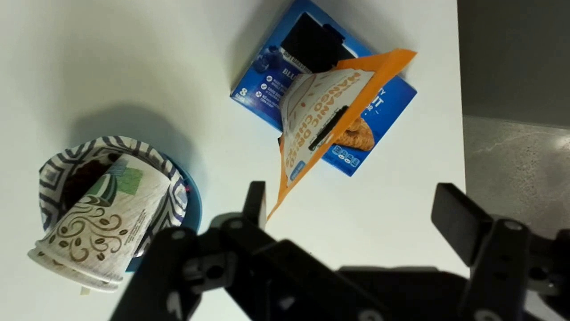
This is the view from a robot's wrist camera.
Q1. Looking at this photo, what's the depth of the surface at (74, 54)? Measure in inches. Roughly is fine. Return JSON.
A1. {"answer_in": 15}

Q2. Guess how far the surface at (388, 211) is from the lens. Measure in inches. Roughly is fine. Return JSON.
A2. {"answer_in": 21}

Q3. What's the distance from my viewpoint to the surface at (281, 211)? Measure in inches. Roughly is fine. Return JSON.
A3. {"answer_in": 20}

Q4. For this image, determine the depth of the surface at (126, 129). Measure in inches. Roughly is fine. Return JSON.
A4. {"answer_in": 17}

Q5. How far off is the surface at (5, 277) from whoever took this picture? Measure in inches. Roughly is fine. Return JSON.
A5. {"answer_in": 18}

